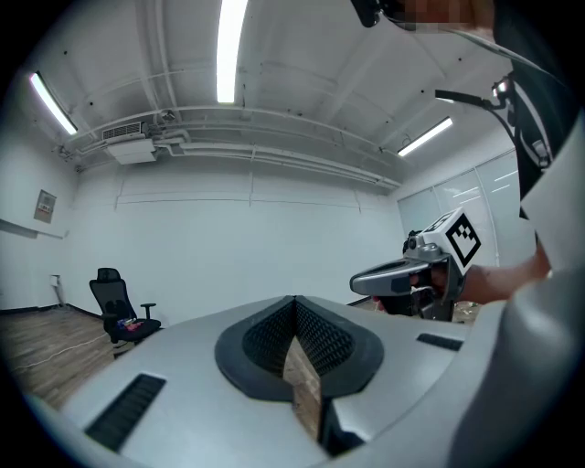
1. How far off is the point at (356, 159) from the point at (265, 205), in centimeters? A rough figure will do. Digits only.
270
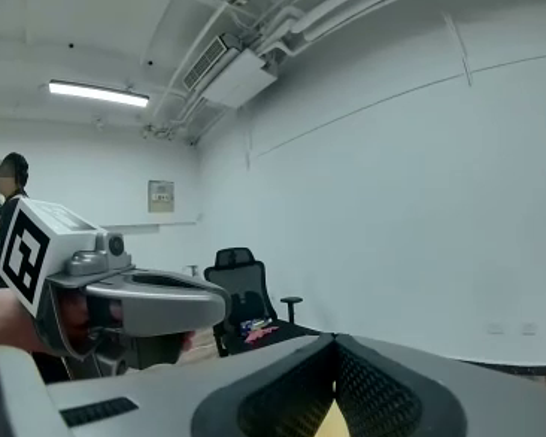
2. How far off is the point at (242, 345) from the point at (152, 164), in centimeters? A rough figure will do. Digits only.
371
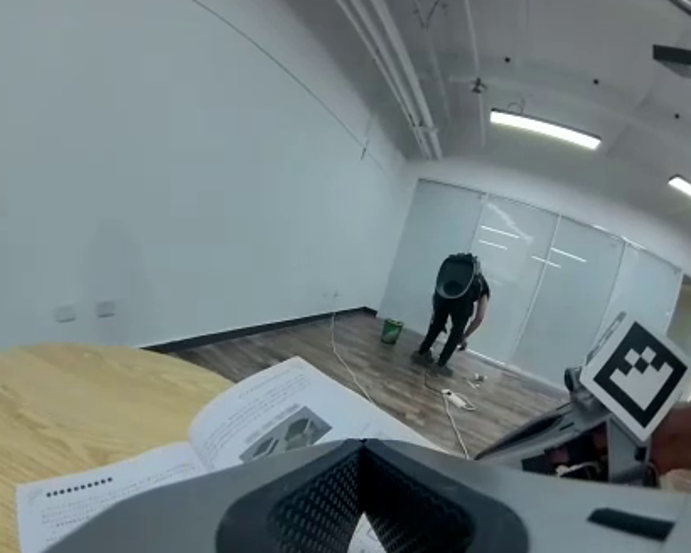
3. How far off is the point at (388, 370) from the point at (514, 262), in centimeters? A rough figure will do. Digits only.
258
